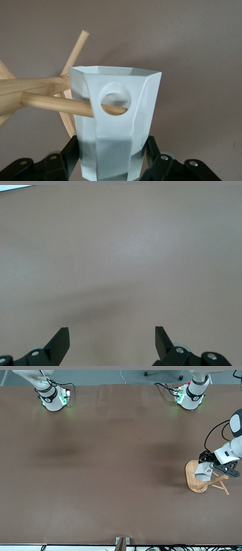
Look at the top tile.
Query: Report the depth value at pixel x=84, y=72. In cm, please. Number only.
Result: 14.3
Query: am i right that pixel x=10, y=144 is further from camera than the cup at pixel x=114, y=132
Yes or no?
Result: yes
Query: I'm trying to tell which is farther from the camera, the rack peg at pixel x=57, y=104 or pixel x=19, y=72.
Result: pixel x=19, y=72
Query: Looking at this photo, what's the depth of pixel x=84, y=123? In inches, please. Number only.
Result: 4.6
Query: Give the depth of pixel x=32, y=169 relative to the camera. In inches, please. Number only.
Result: 4.0
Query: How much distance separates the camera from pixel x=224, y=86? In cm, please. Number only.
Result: 41.5
